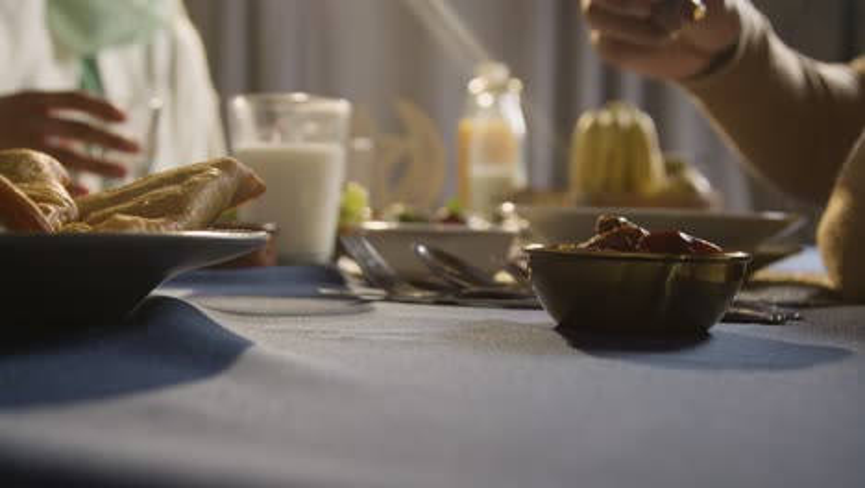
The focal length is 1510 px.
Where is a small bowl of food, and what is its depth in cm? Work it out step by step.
Pixel: (634, 280)
Endpoints: (531, 280), (742, 281)
Span in the image = √((742 − 531)² + (281 − 280)²) = 211 px
Actual span ≈ 11.3 cm
Depth = focal length × actual span ÷ span in the image = 1510 × 11.3 ÷ 211 = 80.9 cm
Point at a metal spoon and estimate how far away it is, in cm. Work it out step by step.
Pixel: (464, 274)
Endpoints: (413, 248), (533, 296)
Span in the image = √((533 − 413)² + (296 − 248)²) = 129 px
Actual span ≈ 8.6 cm
Depth = focal length × actual span ÷ span in the image = 1510 × 8.6 ÷ 129 = 100.7 cm
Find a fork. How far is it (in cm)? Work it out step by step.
Pixel: (385, 272)
Endpoints: (341, 239), (438, 302)
Span in the image = √((438 − 341)² + (302 − 239)²) = 116 px
Actual span ≈ 8.0 cm
Depth = focal length × actual span ÷ span in the image = 1510 × 8.0 ÷ 116 = 104.1 cm
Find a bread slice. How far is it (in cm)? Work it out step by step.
Pixel: (170, 200)
Endpoints: (63, 228), (263, 182)
Span in the image = √((263 − 63)² + (228 − 182)²) = 205 px
Actual span ≈ 11.0 cm
Depth = focal length × actual span ÷ span in the image = 1510 × 11.0 ÷ 205 = 81.0 cm
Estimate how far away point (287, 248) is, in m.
1.346
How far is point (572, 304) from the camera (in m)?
0.819
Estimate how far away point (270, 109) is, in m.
1.404
